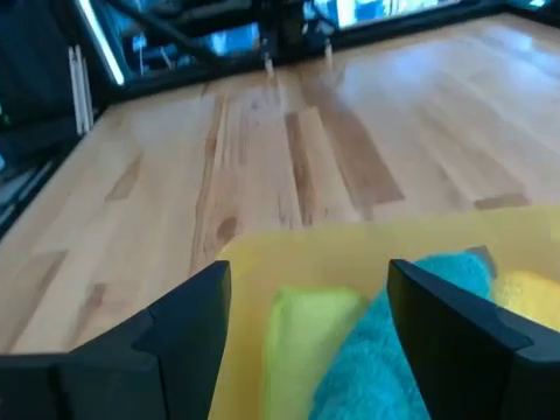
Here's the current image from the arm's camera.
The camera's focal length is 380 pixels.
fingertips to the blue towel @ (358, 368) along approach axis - 3 cm
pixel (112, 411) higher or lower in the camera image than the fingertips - lower
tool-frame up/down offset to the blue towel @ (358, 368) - 6 cm down
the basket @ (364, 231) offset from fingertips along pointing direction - 12 cm
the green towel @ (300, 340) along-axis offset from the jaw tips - 6 cm
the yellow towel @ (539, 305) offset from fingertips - 12 cm to the right / 5 cm down / 6 cm forward
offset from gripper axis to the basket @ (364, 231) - 4 cm to the right / 4 cm down
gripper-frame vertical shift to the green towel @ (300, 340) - 7 cm down
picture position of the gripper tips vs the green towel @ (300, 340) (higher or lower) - higher
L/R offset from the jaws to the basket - 4 cm to the right
